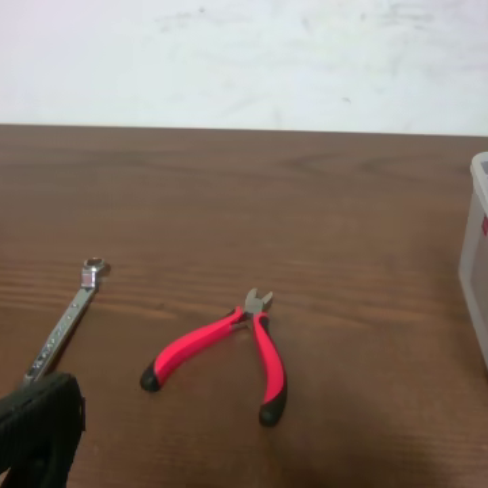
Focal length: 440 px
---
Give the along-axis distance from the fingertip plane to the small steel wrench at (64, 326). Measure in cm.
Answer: roughly 17.2 centimetres
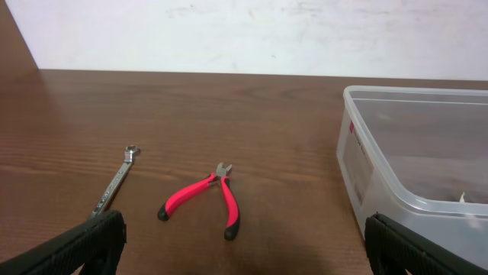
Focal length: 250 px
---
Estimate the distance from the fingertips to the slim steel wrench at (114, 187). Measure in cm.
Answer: roughly 25.3 centimetres
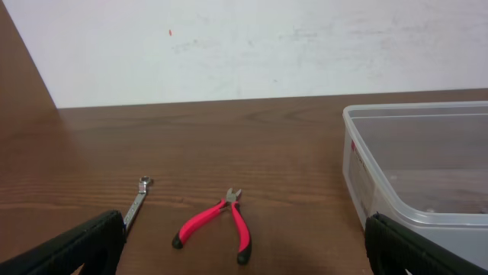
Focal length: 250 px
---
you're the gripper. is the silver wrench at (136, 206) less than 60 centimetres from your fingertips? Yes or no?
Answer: yes
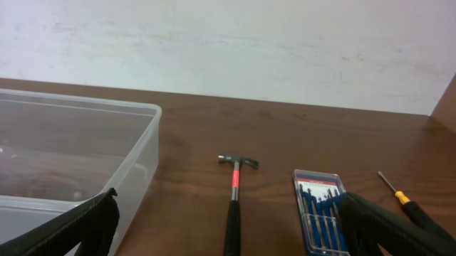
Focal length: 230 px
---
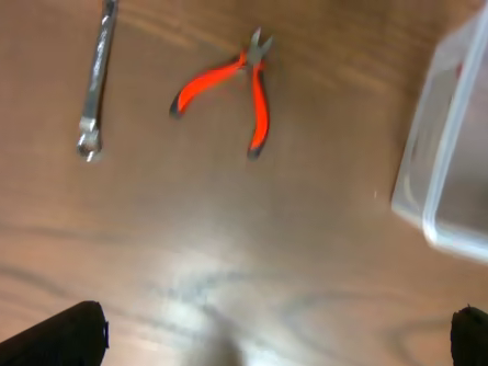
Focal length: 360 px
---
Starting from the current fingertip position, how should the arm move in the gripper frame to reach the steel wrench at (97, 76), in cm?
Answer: 15.8 centimetres to the left, then 3.1 centimetres up, then 24.7 centimetres forward
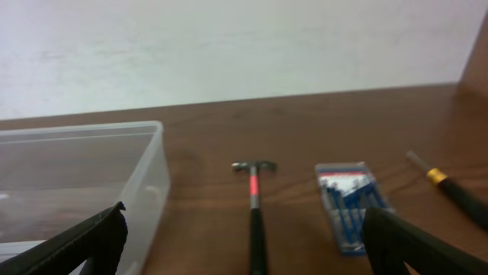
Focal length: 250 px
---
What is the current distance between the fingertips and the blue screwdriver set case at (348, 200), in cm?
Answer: roughly 26.2 centimetres
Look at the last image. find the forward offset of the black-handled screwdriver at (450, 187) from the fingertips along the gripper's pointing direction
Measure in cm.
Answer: roughly 18.3 centimetres
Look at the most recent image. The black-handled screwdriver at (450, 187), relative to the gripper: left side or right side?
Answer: right
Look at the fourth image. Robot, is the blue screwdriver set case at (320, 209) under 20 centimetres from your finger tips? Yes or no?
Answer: no
